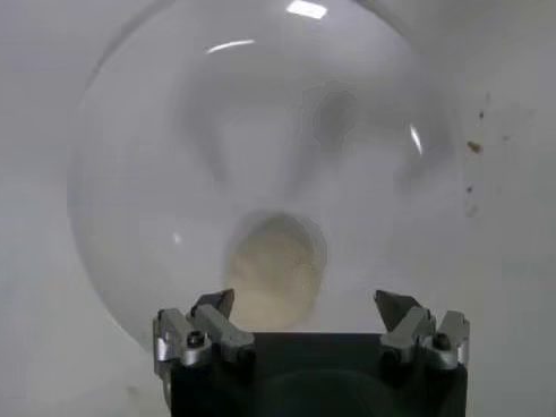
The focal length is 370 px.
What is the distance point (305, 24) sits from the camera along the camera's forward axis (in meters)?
0.29

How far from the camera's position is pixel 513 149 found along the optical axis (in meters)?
0.33

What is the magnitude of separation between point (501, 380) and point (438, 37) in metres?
0.33

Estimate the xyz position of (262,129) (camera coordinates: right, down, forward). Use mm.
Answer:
(-13, -64, 303)

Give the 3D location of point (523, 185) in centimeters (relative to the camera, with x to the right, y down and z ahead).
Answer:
(22.8, -2.2, 33.5)

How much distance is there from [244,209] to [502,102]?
0.818 feet

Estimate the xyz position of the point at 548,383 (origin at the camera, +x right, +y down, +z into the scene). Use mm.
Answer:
(268, 173, 355)

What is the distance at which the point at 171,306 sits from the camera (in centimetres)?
31.0

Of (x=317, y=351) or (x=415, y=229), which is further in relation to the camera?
(x=415, y=229)

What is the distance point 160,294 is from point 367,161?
20.5 centimetres

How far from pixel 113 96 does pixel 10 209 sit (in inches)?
4.79

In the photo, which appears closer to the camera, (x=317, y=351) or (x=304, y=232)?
(x=317, y=351)

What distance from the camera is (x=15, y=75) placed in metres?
0.29

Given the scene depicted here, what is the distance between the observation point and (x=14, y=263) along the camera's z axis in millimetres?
298

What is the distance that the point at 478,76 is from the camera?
32.1 cm

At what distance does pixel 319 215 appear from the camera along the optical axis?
0.32 m

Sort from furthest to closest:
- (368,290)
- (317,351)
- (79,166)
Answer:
(368,290), (79,166), (317,351)

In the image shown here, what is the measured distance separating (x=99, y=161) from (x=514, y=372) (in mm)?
420

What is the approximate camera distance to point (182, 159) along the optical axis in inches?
11.76

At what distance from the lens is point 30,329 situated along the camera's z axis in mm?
303

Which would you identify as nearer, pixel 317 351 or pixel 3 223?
pixel 317 351

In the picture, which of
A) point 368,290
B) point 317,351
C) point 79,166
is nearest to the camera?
point 317,351

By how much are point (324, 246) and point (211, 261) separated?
0.316 feet
